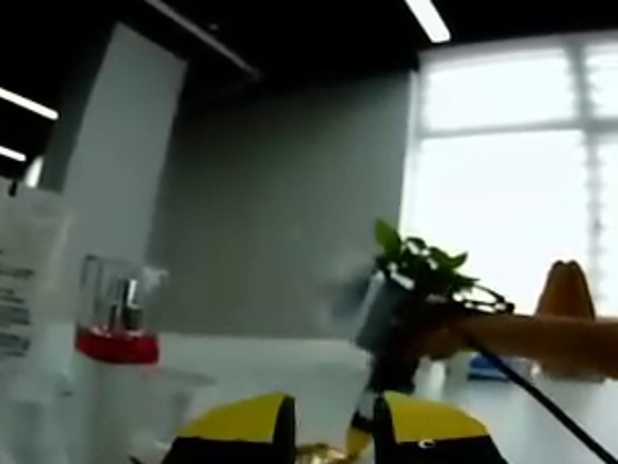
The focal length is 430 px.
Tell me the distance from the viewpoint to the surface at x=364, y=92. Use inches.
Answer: 117.6 in
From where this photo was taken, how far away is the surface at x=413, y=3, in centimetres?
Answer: 211.7 cm
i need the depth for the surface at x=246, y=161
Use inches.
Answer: 134.1 in
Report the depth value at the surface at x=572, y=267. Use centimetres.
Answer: 115.6 cm
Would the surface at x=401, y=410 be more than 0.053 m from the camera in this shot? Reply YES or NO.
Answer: YES
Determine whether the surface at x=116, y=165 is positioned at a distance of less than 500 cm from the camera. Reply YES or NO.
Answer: YES
